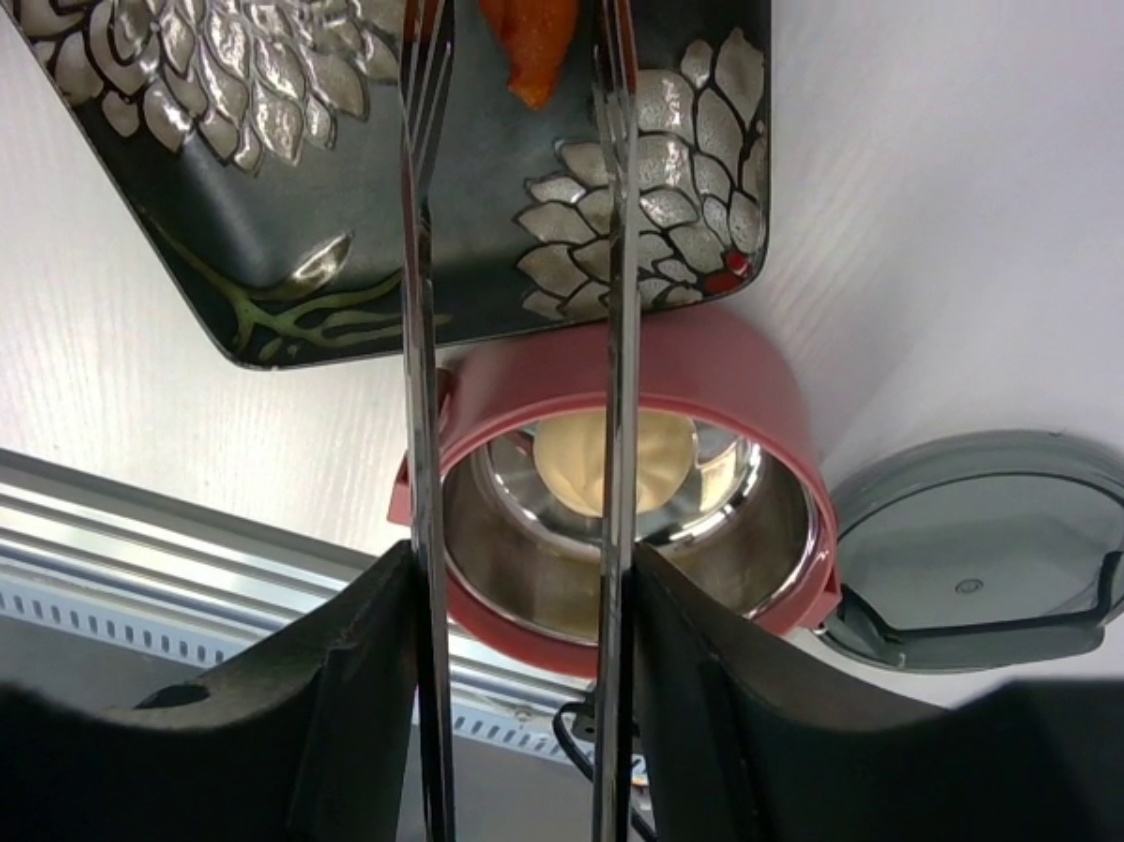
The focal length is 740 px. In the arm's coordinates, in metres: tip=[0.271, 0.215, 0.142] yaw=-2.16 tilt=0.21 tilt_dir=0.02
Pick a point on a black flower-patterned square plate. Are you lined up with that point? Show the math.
Black flower-patterned square plate: pixel (237, 120)
Where the gripper would land: (567, 292)
Offset right in the image ≈ -0.102 m
Offset up in the image ≈ 0.048 m
Image right, in the arm's axes = (cos(yaw), sin(yaw)) = (cos(-2.16), sin(-2.16)) = (-0.556, -0.831)
Image up, in the arm's axes = (-sin(yaw), cos(yaw)) = (0.831, -0.556)
Move = offset right × image right + offset up × image up = -0.102 × (-0.556, -0.831) + 0.048 × (0.831, -0.556) = (0.097, 0.058) m
Goal = tip + move = (0.271, 0.215) + (0.097, 0.058) = (0.368, 0.273) m
Length of the move = √(0.097² + 0.058²) = 0.113 m
Lined up (within 0.02 m)? 0.113 ≥ 0.02, so no
